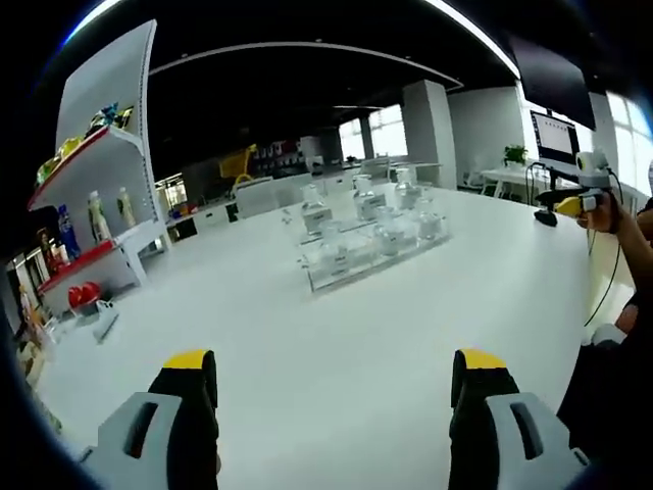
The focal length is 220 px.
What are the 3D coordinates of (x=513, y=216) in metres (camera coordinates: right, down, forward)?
(0.580, -0.103, 0.510)

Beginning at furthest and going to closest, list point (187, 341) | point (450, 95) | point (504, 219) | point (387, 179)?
1. point (450, 95)
2. point (387, 179)
3. point (504, 219)
4. point (187, 341)

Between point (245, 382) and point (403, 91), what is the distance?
5275 millimetres

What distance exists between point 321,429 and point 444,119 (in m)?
4.958

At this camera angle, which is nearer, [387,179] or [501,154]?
[387,179]

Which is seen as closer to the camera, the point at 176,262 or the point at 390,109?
the point at 176,262

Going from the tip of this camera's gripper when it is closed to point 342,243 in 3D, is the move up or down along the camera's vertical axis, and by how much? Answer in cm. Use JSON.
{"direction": "up", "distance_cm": 5.9}

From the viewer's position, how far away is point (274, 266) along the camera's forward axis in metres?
0.454

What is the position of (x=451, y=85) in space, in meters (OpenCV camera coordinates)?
(2.698, -3.743, 3.307)

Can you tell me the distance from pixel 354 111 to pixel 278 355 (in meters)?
6.330

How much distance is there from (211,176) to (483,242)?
17.257ft

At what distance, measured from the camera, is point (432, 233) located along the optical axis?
426mm

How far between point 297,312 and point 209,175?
16.947 ft

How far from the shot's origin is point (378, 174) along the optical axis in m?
2.811

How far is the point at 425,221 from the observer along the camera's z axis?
418mm

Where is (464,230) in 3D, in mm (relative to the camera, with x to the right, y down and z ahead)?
(335, -48, 477)

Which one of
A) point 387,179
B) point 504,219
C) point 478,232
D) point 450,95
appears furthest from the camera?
point 450,95

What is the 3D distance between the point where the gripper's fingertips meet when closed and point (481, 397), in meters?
0.093

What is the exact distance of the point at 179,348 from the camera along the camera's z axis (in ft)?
0.776

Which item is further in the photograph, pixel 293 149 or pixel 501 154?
pixel 293 149

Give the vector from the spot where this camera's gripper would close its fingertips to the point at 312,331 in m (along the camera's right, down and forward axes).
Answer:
(-0.024, 0.055, 0.137)

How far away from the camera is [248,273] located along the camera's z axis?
44.8cm

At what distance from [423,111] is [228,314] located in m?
4.740

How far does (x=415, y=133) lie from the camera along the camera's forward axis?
153.47 inches

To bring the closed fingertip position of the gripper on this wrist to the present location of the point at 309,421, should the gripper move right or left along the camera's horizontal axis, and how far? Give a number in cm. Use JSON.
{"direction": "left", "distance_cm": 1.9}

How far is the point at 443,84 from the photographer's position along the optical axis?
3.317 meters

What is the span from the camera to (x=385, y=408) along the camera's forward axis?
0.148 metres
